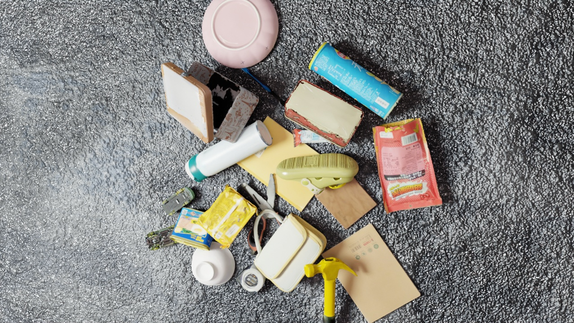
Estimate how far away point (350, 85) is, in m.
0.89
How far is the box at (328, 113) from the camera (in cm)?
93.3
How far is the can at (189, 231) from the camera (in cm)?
103.3
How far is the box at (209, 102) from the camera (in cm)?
92.3
